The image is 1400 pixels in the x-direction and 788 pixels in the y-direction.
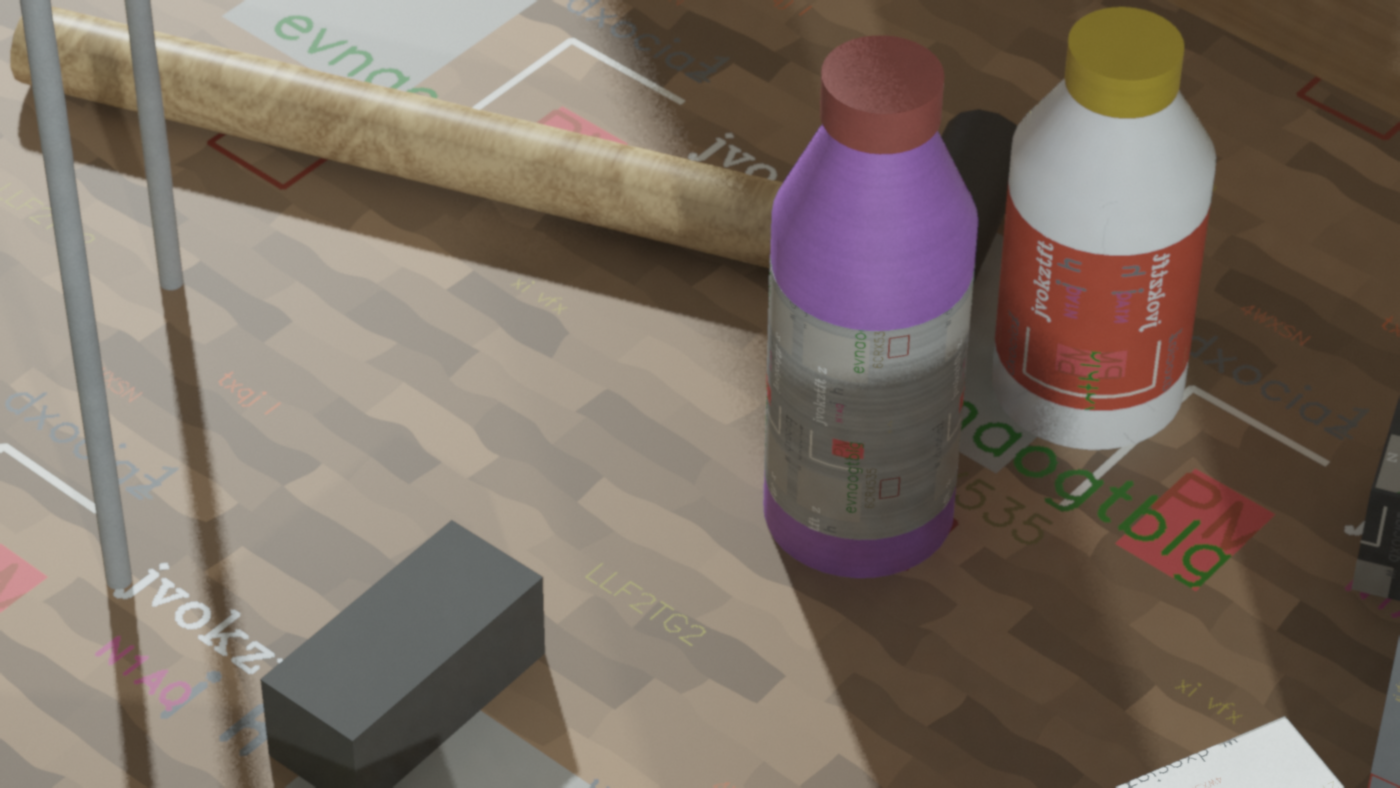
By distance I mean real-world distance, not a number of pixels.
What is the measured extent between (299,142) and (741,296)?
0.141 metres

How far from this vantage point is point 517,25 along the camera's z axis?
117.5 centimetres

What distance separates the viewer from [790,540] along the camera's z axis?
1011 mm

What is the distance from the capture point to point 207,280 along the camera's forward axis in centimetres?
109.0

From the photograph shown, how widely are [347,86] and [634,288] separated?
107mm

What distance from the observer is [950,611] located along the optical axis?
100.1 centimetres

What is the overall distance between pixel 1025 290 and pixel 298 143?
0.768 feet

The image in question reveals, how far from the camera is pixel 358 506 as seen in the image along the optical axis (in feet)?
3.368

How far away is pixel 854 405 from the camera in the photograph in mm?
964

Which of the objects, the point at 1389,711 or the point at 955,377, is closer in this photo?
the point at 1389,711

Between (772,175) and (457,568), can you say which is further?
(772,175)

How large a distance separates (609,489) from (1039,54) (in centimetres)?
22.9

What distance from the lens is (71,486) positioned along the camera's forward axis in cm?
103.1

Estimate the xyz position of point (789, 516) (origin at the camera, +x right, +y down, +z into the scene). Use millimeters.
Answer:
(24, 33, 1006)

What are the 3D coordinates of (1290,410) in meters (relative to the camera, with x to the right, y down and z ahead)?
(0.165, 0.005, 1.057)

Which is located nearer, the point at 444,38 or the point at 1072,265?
the point at 1072,265

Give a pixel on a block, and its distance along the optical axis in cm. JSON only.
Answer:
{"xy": [405, 664], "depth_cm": 94.7}

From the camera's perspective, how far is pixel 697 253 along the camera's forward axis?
110.1cm
